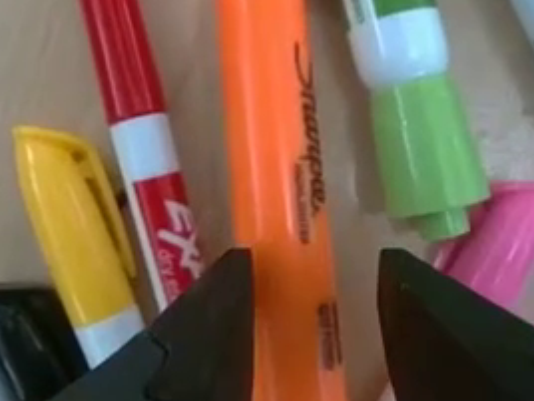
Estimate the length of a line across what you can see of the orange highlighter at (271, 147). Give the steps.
Physical size ≈ 1.6 cm
Edge pixels: (227, 151), (317, 143)
Size in the image = √((317 − 227)² + (151 − 143)²) = 90 px
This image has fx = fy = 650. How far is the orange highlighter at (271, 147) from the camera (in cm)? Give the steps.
Depth = focal length × physical size ÷ size in the image = 650 × 1.6 ÷ 90 = 11.6 cm
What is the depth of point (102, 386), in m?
0.062
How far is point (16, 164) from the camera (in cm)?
12.7
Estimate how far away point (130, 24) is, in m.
0.119
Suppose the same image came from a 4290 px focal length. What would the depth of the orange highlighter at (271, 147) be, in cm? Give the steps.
Depth = focal length × physical size ÷ size in the image = 4290 × 1.6 ÷ 90 = 76.3 cm
